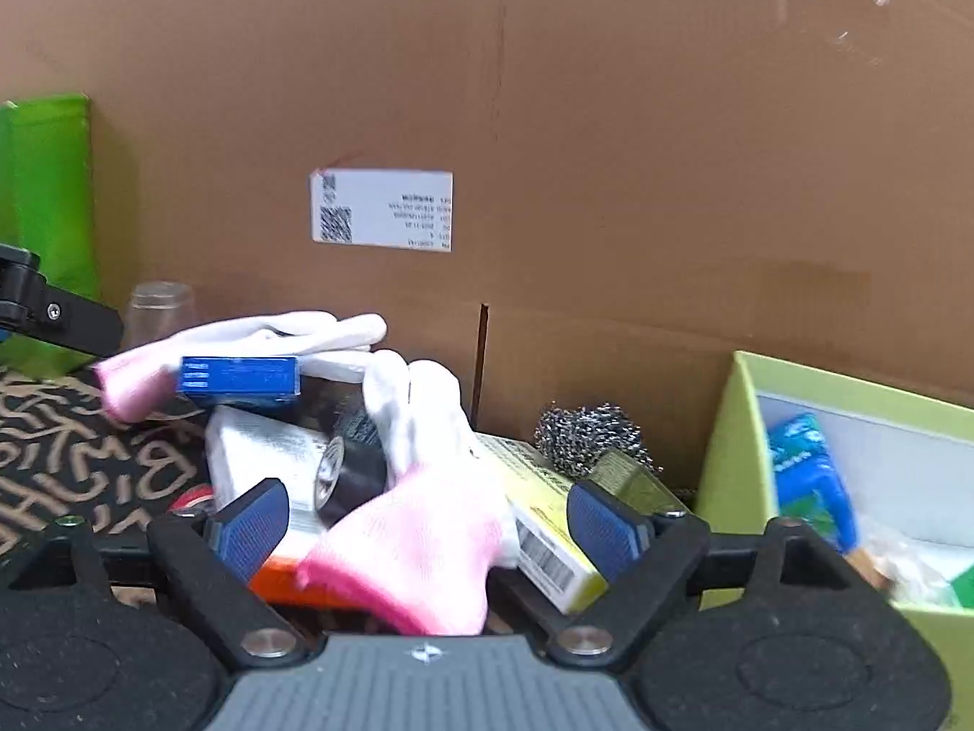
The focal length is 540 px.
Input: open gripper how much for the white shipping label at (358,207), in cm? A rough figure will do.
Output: About 4 cm.
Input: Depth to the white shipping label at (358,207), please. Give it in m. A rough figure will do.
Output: About 0.27 m.
